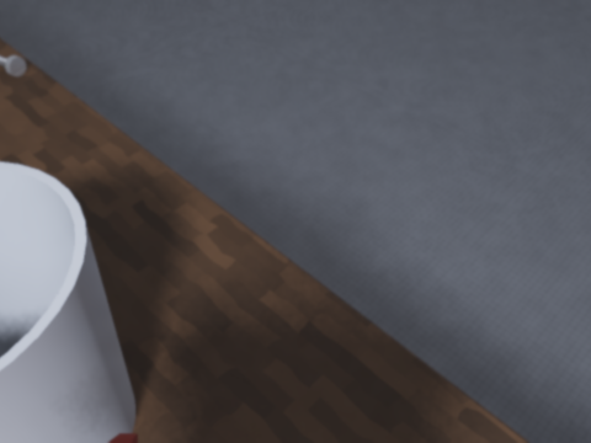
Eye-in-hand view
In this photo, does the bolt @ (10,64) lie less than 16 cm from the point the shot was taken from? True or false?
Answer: false
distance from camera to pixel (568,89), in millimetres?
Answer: 1722 mm
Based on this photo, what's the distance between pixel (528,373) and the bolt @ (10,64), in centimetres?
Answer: 106 cm
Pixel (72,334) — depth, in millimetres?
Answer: 151 mm
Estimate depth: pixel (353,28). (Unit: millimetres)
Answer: 2019 mm
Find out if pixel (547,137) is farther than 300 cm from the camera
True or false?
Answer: false
